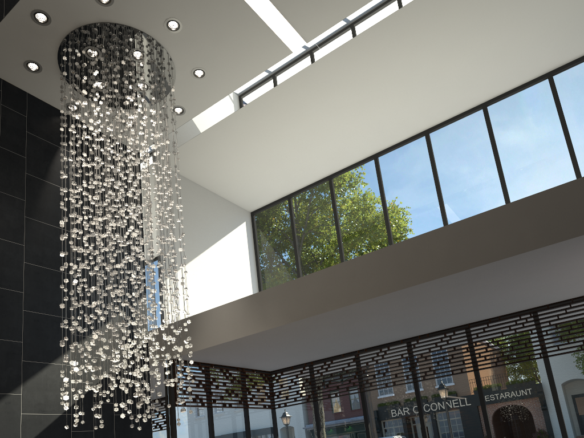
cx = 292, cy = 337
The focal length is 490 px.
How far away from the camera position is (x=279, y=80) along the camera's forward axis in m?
6.25

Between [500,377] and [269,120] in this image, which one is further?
[269,120]

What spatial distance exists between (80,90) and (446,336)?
5.36 meters

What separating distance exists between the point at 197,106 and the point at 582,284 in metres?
5.25

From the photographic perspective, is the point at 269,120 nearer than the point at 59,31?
No

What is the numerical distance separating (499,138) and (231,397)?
17.8ft

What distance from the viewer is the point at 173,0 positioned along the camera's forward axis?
16.5ft

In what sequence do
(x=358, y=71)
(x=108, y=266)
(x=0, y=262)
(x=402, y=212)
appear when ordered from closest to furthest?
(x=108, y=266)
(x=0, y=262)
(x=358, y=71)
(x=402, y=212)

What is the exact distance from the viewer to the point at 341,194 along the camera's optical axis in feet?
27.3

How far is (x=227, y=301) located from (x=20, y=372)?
3701 mm

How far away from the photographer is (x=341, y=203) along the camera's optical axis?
8.32 m

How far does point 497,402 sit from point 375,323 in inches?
77.8

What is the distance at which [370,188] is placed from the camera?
316 inches

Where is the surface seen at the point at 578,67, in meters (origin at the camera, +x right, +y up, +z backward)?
(3.78, 3.56, -6.48)

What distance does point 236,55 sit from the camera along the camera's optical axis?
228 inches

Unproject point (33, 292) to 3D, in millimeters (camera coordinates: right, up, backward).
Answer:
(-2859, 491, -5448)

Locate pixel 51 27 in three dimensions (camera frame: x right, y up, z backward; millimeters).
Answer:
(-2533, 3254, -5170)

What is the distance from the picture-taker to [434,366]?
6.95 metres

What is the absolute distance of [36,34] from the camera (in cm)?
523

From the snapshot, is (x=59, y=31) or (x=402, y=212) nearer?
(x=59, y=31)

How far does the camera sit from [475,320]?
6621 millimetres

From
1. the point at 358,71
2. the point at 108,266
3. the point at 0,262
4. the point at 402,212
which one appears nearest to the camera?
the point at 108,266

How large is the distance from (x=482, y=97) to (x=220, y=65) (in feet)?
12.3
